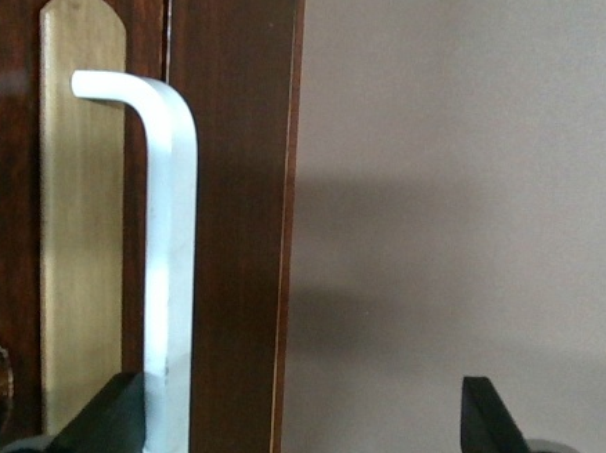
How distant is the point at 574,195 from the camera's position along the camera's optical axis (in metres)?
0.238

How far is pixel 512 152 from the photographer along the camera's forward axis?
247mm

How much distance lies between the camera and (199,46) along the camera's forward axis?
0.655ft

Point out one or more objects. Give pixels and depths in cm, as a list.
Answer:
- handle [169,281]: 14.0 cm
- brass plate [78,211]: 15.2 cm

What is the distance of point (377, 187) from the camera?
0.904 feet

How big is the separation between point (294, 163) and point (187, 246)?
0.154 metres

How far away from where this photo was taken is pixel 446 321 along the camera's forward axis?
27.1cm

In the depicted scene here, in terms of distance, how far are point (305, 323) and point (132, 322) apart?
0.140m

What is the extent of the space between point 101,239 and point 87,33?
0.058 meters

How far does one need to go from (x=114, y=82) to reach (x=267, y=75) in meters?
0.121

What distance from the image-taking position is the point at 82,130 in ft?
0.490

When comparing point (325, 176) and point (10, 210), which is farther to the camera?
point (325, 176)

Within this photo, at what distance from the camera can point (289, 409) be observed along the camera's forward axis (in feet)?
1.037

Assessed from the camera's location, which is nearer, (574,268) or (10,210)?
(10,210)

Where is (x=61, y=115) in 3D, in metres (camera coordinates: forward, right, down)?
(0.143, -0.063, -0.029)

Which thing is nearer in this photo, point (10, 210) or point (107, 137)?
point (10, 210)

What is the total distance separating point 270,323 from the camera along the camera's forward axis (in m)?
0.288

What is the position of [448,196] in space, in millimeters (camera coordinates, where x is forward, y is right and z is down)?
(262, 72, -15)
